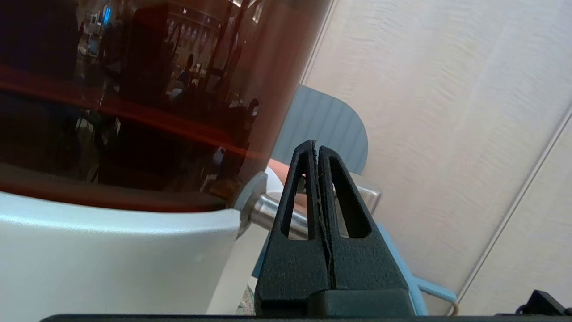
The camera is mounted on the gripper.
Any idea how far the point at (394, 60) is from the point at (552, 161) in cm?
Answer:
around 62.8 centimeters
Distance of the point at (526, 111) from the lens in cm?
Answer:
around 96.4 centimeters
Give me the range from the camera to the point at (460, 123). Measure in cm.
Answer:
around 99.3 centimeters
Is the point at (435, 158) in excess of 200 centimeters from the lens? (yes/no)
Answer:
no
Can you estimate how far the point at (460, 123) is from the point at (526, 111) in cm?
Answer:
around 21.1 centimeters
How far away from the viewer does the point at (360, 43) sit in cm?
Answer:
around 99.4 centimeters
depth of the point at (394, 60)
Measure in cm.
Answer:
around 99.3 centimeters
